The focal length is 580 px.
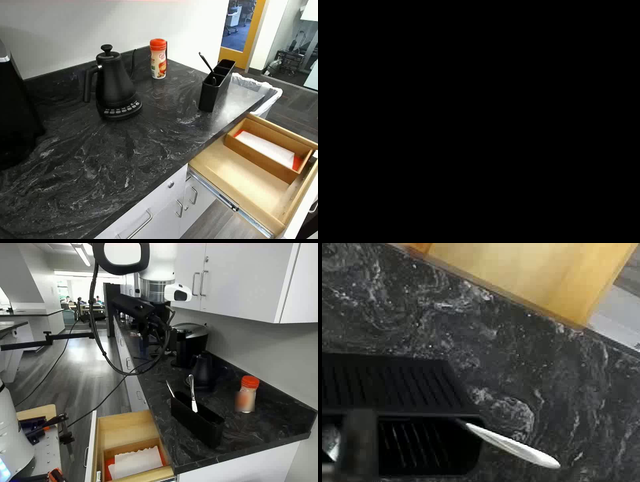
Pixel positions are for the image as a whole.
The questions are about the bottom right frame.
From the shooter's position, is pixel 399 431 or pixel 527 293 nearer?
pixel 399 431

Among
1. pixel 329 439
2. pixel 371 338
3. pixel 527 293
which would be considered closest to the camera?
pixel 329 439

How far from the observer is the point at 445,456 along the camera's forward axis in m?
0.513

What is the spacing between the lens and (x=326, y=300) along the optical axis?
499 mm

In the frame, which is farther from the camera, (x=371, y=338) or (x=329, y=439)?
(x=371, y=338)

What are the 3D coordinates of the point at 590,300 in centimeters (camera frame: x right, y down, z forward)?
(12.4, -7.0, 67.9)

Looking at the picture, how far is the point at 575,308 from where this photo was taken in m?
0.698

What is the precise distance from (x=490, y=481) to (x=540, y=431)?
3.24 inches

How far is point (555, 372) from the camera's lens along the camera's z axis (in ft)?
2.042

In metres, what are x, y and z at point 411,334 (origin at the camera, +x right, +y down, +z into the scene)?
(-0.066, -0.027, 0.543)

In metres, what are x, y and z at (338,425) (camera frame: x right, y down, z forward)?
(-0.118, 0.052, 0.468)

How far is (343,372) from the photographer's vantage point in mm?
495

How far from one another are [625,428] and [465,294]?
0.276 m

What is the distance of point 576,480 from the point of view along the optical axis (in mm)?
711

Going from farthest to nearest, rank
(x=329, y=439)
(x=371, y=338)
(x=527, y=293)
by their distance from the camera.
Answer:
1. (x=527, y=293)
2. (x=371, y=338)
3. (x=329, y=439)

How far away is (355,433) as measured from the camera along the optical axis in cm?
13.8

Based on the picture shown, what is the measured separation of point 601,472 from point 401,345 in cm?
31.6

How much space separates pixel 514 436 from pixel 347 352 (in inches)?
8.62

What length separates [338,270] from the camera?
0.490 m

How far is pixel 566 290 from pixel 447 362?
22.7 centimetres

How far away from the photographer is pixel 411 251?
20.49 inches

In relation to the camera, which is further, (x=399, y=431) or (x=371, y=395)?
(x=399, y=431)
